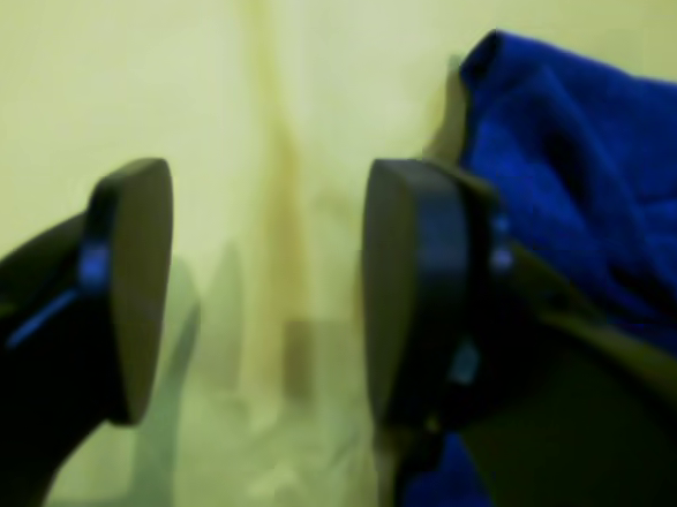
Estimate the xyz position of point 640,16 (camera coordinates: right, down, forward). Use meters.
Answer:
(0.111, -0.088, 0.238)

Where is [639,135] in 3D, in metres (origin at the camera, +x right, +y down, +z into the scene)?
(0.109, -0.043, 0.237)

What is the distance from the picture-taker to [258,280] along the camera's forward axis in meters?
0.201

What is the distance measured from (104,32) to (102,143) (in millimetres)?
33

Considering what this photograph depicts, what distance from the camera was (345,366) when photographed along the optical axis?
212mm

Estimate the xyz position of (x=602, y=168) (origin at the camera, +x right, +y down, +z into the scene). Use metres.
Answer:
(0.089, -0.029, 0.221)

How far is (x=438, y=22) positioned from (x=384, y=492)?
0.528ft

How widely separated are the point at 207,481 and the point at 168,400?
29mm

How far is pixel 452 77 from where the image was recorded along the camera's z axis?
0.707 ft

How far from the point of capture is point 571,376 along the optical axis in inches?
2.91

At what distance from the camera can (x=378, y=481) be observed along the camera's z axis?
21.9 cm

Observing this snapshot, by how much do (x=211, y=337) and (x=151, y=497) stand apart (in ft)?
0.175

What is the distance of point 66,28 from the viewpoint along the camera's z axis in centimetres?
17.4

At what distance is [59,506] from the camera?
18.7 cm

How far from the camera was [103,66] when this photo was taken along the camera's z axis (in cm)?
17.9

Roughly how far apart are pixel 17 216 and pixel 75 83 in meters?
0.042

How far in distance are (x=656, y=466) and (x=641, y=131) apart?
0.665ft

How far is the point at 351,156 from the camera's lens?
20.6cm
